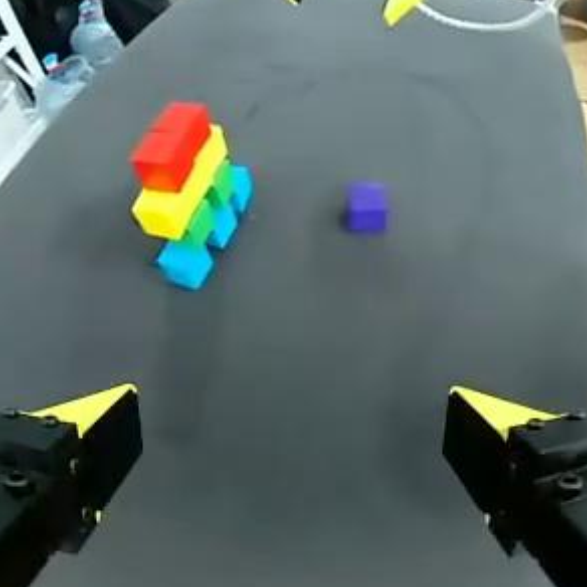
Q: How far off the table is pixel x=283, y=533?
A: It's 0 mm up.
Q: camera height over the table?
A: It's 295 mm up.
